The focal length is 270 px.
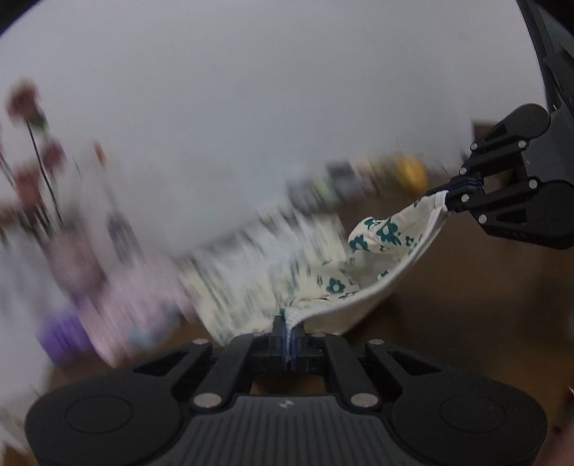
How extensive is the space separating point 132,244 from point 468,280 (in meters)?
0.687

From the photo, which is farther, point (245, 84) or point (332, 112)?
point (332, 112)

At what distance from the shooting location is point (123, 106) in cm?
53.3

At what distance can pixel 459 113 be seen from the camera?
113.9cm

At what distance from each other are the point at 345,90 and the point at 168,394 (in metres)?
1.033

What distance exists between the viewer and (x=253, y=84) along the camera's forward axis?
0.682 m

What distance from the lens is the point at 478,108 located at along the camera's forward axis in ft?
3.687

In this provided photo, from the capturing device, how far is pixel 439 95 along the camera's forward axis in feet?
3.419

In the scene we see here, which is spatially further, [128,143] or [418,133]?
[418,133]

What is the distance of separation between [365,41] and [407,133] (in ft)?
1.474

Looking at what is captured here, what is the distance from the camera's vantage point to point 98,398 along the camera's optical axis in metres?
0.050

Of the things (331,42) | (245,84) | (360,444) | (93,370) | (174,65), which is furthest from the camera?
(331,42)

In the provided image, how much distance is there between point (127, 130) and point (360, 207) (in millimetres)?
635

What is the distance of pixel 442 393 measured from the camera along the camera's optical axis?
0.056 metres

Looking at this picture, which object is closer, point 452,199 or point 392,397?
point 392,397

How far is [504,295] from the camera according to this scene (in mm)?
219

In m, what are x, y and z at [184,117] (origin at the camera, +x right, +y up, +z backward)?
(-0.285, 0.392, -0.625)

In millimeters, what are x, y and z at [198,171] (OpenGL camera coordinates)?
(-247, 244, -693)

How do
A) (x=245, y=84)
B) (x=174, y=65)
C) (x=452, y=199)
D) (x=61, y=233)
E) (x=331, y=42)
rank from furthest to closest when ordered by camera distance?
(x=331, y=42) → (x=245, y=84) → (x=174, y=65) → (x=61, y=233) → (x=452, y=199)

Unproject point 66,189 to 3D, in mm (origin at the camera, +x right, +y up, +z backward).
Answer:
(-594, 186, -519)

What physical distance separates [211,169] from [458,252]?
25.41 inches

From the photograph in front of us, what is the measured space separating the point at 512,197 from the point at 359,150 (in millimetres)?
861

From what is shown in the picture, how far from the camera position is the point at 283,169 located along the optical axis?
2.648 ft
